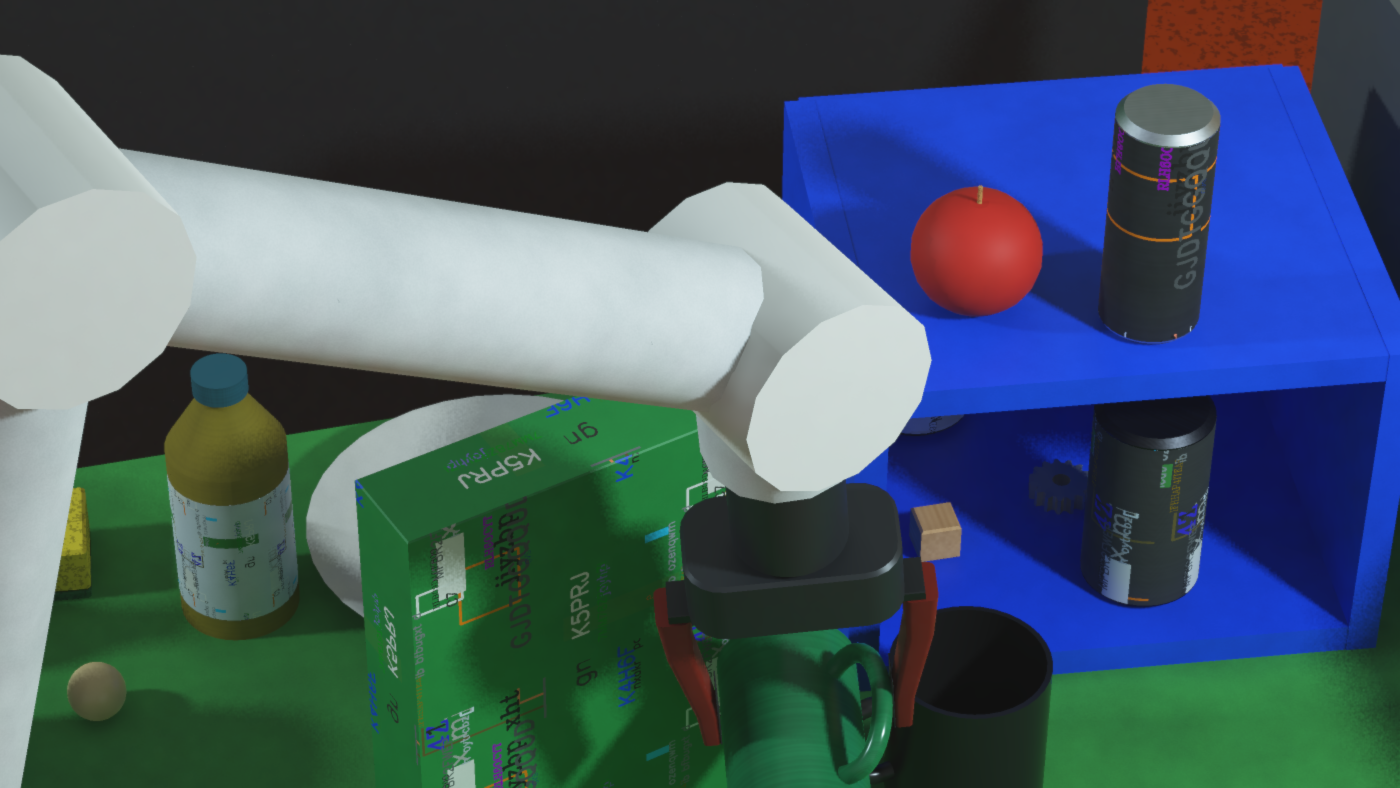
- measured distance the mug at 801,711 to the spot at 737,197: 0.3 m
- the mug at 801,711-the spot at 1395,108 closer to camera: the mug at 801,711
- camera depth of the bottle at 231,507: 2.1 m
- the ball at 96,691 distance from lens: 2.1 m
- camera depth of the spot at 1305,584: 2.2 m
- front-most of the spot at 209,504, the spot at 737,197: the spot at 737,197
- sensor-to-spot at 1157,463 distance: 2.1 m
